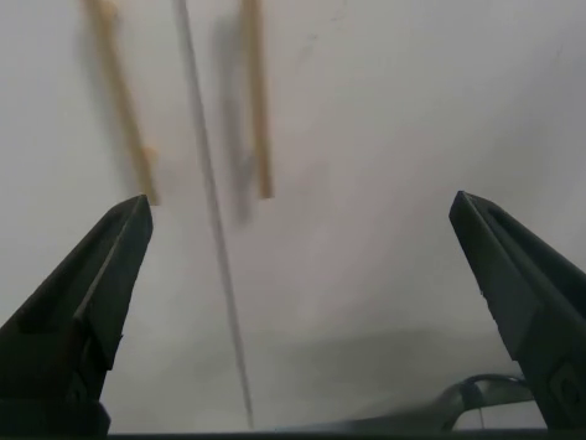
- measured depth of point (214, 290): 13.4 in
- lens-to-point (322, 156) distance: 10.7 in
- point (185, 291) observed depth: 13.2 in
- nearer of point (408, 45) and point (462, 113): point (408, 45)
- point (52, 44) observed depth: 7.8 in
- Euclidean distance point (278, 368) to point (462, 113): 12.7 in
